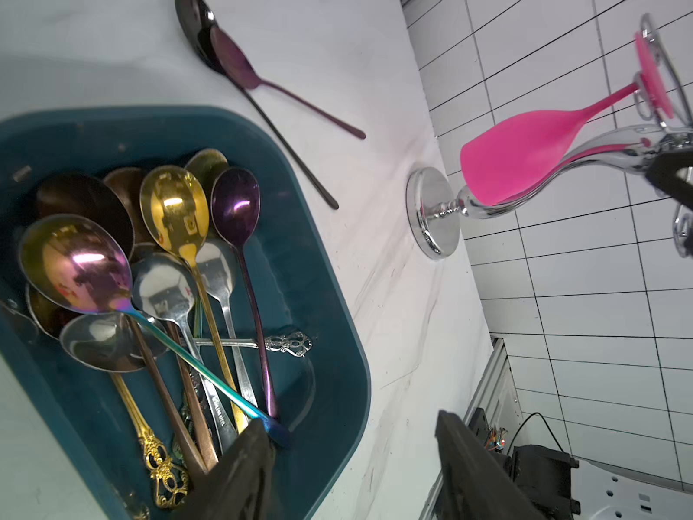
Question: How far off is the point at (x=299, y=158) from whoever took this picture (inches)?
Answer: 12.1 inches.

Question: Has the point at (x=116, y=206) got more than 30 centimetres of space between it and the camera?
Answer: No.

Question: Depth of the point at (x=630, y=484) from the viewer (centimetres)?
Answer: 33.2 centimetres.

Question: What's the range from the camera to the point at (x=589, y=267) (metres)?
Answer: 0.524 metres.

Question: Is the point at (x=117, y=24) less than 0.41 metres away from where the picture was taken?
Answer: Yes.

